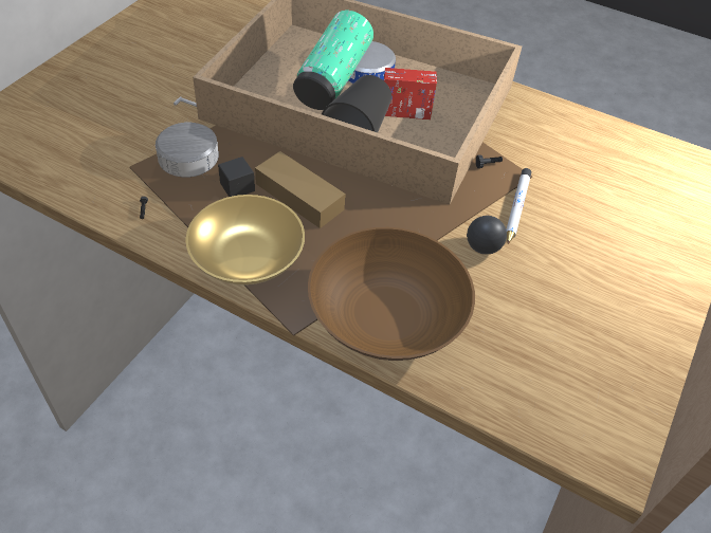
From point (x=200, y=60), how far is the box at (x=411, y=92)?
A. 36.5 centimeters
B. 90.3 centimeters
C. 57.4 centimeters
A.
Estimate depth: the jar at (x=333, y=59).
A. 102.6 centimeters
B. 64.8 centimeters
A.
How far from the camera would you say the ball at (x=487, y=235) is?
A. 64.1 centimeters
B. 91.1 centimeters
B.
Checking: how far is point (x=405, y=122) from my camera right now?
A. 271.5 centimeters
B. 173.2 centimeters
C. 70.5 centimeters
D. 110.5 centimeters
D.
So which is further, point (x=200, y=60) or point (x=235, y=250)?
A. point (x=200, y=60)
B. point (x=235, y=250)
A.
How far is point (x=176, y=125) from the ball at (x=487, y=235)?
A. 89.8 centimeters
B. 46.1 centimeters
B.
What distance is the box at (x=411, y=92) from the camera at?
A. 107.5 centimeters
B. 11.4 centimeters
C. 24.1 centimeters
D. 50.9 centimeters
A.
